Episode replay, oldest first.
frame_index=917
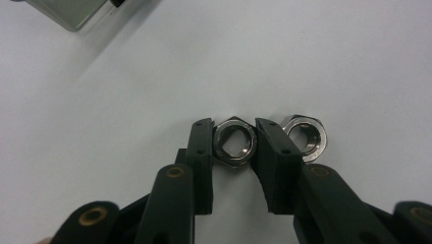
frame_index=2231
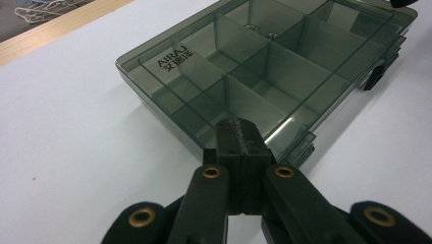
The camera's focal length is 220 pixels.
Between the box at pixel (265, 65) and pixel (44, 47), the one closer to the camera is the box at pixel (265, 65).
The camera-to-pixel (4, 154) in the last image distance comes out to 7 inches.
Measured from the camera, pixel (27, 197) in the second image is 6 inches away.
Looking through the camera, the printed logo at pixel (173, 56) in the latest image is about 8 inches away.
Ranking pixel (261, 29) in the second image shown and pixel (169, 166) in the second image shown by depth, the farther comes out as pixel (261, 29) in the second image shown.
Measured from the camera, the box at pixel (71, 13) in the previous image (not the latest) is 4 inches away.
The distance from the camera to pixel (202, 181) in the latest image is 3 inches.
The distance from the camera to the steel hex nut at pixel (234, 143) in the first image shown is 4 inches.
